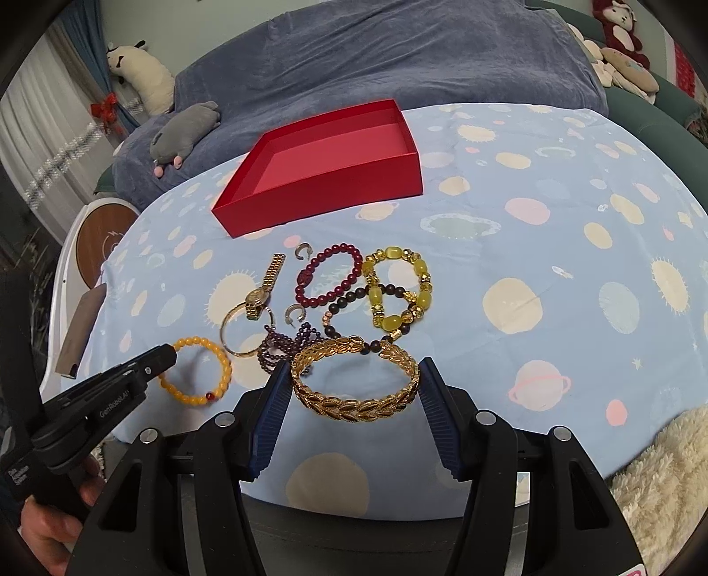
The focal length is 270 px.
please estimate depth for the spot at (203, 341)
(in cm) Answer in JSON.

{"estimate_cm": 22.9}

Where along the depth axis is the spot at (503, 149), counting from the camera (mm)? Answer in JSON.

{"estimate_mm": 291}

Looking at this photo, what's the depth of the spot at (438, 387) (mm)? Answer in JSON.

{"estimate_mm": 92}

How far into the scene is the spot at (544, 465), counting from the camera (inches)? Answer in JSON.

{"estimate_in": 2.1}

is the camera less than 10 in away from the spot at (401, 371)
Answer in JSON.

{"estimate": true}

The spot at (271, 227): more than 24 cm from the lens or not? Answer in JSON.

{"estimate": true}

